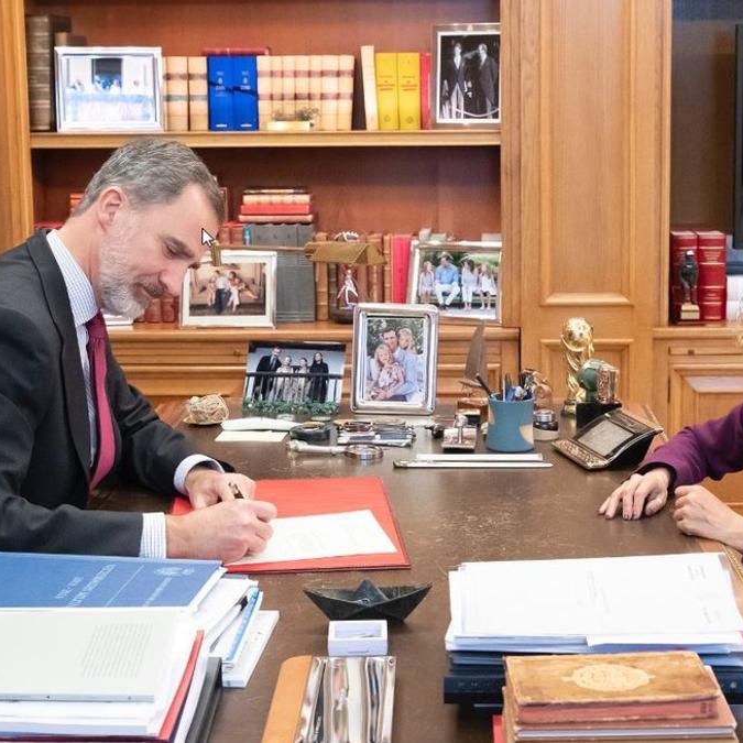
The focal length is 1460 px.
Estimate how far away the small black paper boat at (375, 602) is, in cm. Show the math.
Endpoints: (303, 590), (427, 596)
True span ≈ 14.6 cm
Apparent span = √((427 - 303)² + (596 - 590)²) = 124 px
Distance from the camera = focal length × true span / apparent span = 1460 × 14.6 / 124 = 171.9 cm
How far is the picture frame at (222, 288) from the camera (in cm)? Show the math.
Endpoints: (182, 288), (276, 288)
True span ≈ 29.9 cm
Apparent span = 276 - 182 = 94 px
Distance from the camera = focal length × true span / apparent span = 1460 × 29.9 / 94 = 464.4 cm
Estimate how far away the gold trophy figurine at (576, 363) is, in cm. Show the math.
Endpoints: (575, 316), (583, 402)
True span ≈ 17.3 cm
Apparent span = √((583 - 575)² + (402 - 316)²) = 86 px
Distance from the camera = focal length × true span / apparent span = 1460 × 17.3 / 86 = 293.7 cm
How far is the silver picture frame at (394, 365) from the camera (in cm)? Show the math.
Endpoints: (394, 303), (394, 414)
True span ≈ 22.8 cm
Apparent span = 414 - 303 = 111 px
Distance from the camera = focal length × true span / apparent span = 1460 × 22.8 / 111 = 299.9 cm
